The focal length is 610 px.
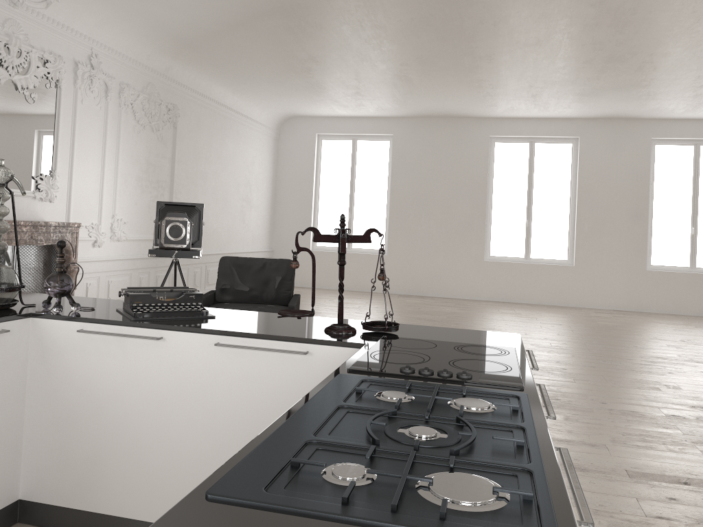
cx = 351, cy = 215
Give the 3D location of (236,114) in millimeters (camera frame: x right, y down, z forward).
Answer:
(-2176, -1907, 11485)

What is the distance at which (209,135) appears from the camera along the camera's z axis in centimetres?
1050

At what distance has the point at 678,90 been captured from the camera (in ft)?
32.0

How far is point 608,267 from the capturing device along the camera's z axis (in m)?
12.1

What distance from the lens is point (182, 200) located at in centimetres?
969

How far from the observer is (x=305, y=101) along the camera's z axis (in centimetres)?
1198

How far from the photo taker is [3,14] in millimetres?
6029

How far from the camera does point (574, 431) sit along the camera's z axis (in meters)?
4.18

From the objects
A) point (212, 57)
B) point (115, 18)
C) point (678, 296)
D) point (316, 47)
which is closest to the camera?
point (115, 18)

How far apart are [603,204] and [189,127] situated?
8126mm

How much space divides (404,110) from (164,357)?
1046 cm

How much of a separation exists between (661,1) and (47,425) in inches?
258

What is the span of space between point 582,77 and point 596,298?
4961mm

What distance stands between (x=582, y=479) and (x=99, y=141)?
6.58m

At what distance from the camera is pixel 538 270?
40.8 ft

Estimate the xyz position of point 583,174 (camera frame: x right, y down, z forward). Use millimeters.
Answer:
(4707, -817, 12292)

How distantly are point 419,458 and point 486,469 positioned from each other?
12cm

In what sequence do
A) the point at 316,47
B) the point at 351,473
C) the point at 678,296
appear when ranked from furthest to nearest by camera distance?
the point at 678,296 → the point at 316,47 → the point at 351,473

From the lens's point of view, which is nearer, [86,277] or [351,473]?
[351,473]

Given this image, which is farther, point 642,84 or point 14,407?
point 642,84

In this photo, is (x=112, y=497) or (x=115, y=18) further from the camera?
(x=115, y=18)

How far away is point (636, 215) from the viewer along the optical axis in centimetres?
1204

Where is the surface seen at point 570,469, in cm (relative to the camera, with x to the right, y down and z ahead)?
(44, 52, 123)
